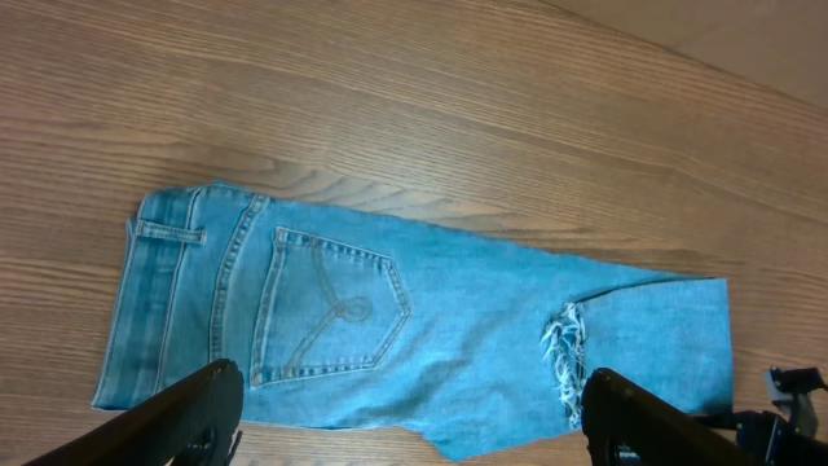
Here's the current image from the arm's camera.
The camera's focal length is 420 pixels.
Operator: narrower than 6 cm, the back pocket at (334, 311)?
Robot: No
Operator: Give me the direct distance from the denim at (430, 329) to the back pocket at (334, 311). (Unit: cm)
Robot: Estimated: 10.4 cm.
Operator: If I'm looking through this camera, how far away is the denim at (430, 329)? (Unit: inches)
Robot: Roughly 17.7 in from the viewpoint.
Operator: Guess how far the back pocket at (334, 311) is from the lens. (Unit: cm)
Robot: Somewhere near 42.1 cm.
